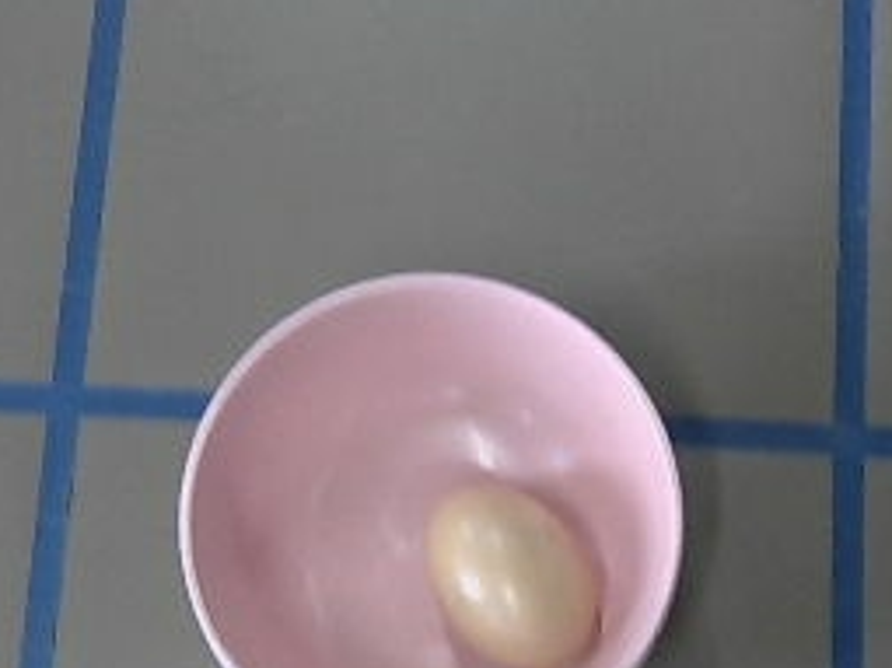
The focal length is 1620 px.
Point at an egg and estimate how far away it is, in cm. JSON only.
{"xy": [508, 568], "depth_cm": 45.2}
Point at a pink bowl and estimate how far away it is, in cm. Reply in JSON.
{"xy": [400, 389], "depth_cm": 47.3}
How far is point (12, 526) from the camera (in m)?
0.485
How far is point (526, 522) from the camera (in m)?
0.460
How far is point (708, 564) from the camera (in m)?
0.488
